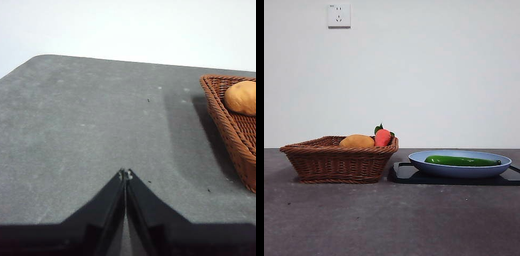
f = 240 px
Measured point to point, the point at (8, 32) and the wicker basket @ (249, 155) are 717 mm apart.
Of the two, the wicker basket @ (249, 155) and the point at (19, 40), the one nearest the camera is the wicker basket @ (249, 155).
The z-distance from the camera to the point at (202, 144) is 378 mm.
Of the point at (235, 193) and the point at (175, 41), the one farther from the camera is the point at (175, 41).
